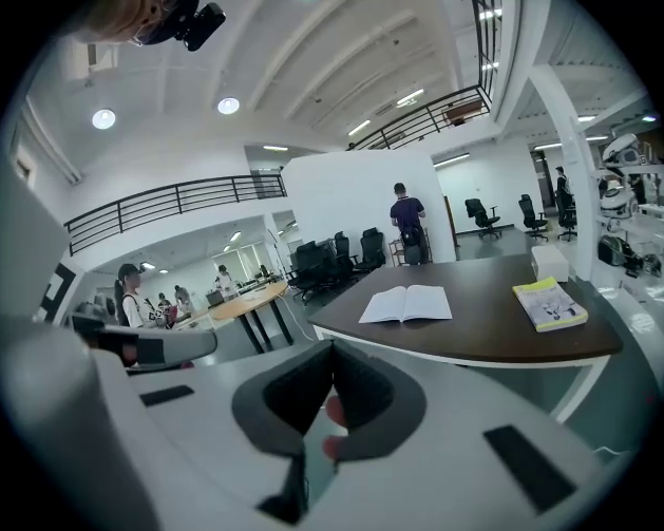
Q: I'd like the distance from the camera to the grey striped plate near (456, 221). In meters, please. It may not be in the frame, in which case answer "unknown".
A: unknown
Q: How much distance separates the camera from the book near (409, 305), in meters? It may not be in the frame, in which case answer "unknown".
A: about 0.61 metres
